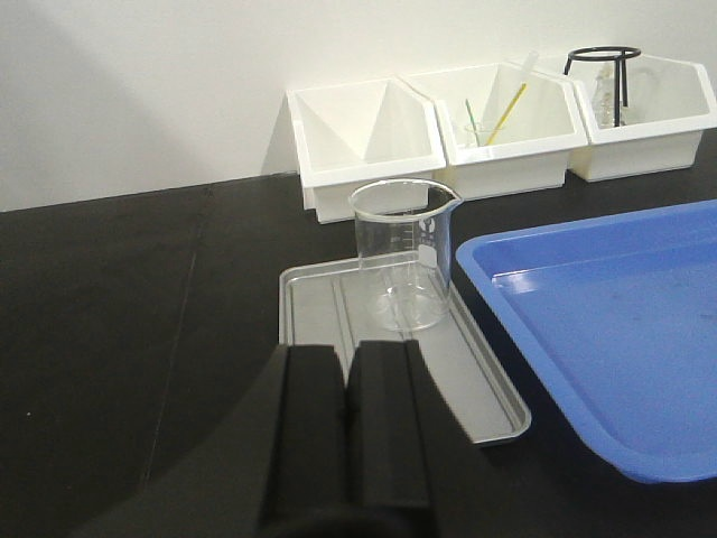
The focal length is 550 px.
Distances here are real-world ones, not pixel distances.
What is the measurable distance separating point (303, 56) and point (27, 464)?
572 mm

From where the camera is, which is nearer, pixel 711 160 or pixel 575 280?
pixel 575 280

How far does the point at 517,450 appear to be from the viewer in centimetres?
30.9

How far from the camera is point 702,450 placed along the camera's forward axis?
29.6 centimetres

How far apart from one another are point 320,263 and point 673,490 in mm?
338

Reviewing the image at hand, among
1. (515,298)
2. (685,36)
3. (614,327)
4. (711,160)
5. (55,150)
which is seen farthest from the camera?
(685,36)

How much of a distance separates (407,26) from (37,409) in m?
0.62

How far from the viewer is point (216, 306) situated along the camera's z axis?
0.48 metres

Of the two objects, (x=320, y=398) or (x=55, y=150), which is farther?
(x=55, y=150)

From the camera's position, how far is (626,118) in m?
0.75

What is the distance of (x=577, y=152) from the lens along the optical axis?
0.65 metres

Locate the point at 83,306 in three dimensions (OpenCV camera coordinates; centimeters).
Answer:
(-24.0, 5.7, 51.0)

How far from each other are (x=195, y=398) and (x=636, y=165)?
0.55 metres

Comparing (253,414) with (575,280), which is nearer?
(253,414)

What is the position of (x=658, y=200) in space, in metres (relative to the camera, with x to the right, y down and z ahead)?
(0.328, -0.047, 0.584)

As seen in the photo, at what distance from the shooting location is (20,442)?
360 millimetres

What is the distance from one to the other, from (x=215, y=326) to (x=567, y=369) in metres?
0.27

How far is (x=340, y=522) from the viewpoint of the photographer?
0.226 feet

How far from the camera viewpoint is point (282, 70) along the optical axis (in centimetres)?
74.4

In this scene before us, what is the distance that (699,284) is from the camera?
43.3cm

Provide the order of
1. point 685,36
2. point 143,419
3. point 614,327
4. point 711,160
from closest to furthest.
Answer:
1. point 143,419
2. point 614,327
3. point 711,160
4. point 685,36

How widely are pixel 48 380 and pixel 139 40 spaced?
463 mm

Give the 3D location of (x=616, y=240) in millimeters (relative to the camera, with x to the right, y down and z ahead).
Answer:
(234, -3, 479)
